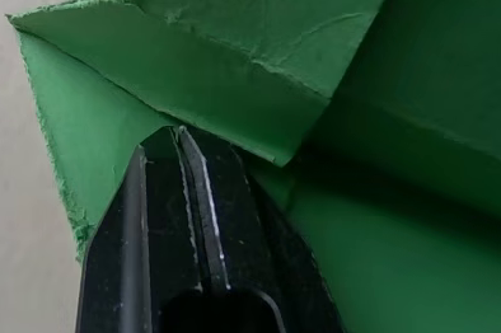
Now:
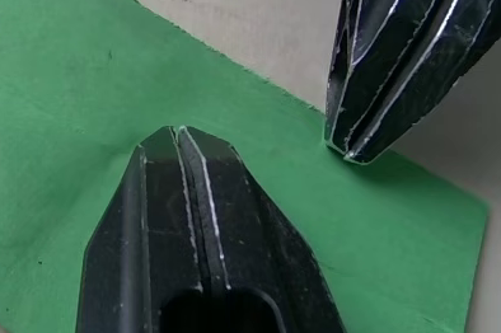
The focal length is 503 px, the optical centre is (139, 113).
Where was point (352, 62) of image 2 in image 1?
moved
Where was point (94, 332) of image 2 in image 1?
on the gripper
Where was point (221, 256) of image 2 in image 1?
on the gripper
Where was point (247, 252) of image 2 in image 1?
on the gripper
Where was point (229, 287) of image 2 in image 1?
on the gripper
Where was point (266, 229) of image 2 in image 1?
on the gripper
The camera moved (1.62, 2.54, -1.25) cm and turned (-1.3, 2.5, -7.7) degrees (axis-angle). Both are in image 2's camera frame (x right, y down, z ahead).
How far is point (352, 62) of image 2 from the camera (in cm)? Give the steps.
Same point in image 1: it moved, so can't triangulate
Depth by eye: about 9.5 cm
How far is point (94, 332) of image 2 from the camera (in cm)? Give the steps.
Same point in image 1: it moves with the camera, so can't triangulate
Depth by eye: about 5.5 cm
